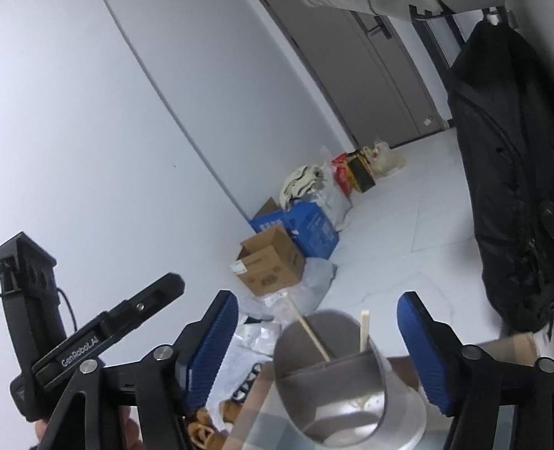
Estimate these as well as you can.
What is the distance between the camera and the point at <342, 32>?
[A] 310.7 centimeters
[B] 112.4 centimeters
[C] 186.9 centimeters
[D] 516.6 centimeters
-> C
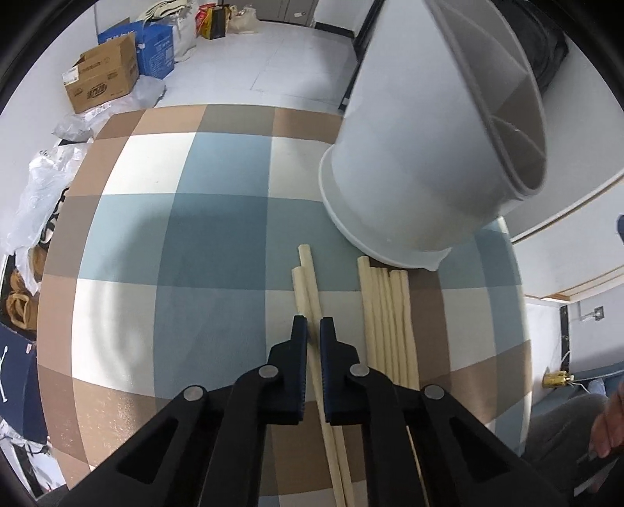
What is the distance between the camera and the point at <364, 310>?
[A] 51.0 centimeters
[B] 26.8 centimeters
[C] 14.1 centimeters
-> C
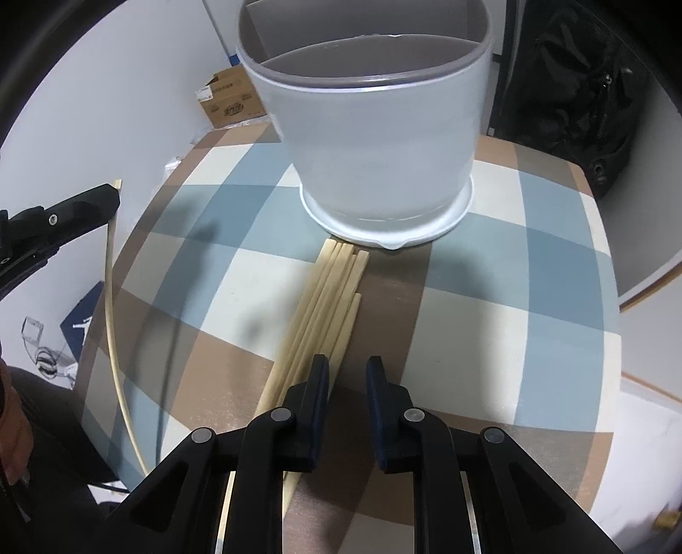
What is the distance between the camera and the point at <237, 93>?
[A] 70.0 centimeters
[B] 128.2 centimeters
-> A
